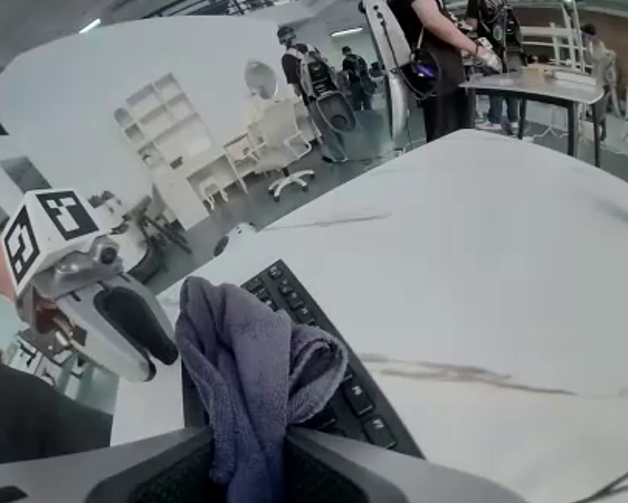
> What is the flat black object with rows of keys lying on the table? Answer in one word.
Keyboard
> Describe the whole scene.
A gripper holds a crumpled cloth over a black keyboard on a white marbled table, with another gripper bearing black-and-white markers at the left. Behind the table is a large room with white furniture and several people, some of them standing near another table.
> Tell me the distance between the camera and the point at <149, 146>. (in centimeters)
249.8 centimeters
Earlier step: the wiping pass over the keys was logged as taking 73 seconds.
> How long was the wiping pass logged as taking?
73 seconds
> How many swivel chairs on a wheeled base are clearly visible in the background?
One chair
